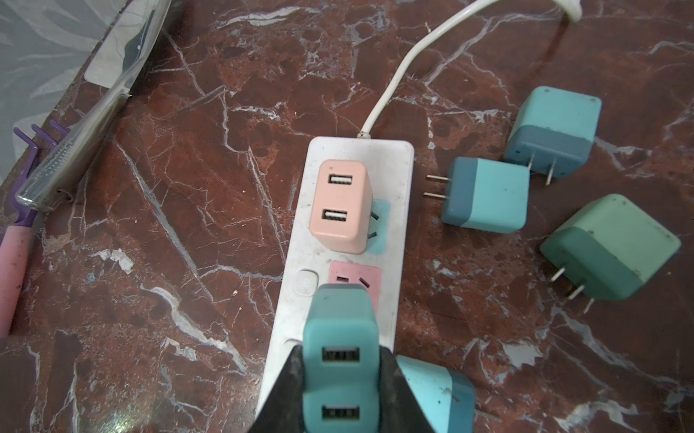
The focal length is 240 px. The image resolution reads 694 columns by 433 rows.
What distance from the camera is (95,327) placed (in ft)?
0.736

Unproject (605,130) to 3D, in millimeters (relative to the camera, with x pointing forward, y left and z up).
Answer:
(177, -194, 60)

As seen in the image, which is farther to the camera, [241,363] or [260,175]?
[260,175]

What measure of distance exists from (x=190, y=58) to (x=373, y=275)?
12.08 inches

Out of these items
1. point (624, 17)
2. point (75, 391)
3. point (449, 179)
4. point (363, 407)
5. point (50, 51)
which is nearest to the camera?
point (363, 407)

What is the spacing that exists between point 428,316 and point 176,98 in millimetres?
323

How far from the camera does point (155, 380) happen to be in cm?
20.2

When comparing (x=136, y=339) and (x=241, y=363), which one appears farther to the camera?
(x=136, y=339)

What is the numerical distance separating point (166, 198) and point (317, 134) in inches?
6.37

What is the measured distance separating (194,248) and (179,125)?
13.0 centimetres

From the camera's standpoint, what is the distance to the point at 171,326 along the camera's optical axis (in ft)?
0.687

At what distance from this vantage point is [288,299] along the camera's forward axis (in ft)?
0.538

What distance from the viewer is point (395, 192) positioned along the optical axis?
0.545 feet

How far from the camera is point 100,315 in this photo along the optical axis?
226 mm

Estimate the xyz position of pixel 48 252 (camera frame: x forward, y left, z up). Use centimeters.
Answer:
(25.7, 30.6, -3.3)

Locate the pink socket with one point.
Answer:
[355, 279]

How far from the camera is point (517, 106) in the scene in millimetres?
193

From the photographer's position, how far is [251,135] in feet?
0.782
